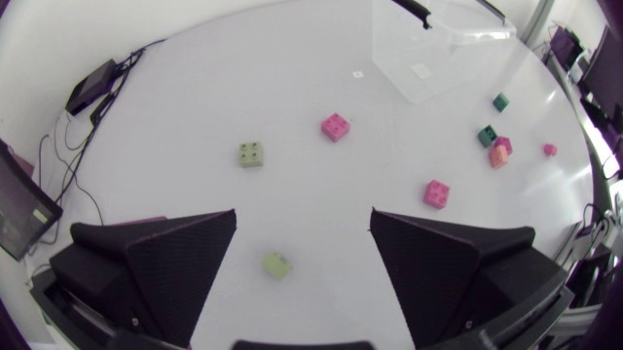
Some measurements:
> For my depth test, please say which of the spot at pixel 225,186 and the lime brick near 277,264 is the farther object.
the spot at pixel 225,186
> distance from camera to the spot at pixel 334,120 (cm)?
32.2 cm
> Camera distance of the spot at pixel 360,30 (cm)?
45.5 cm
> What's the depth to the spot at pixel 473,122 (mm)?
330 mm
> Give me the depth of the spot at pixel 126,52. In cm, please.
49.2 cm
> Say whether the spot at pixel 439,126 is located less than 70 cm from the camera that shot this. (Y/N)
Y
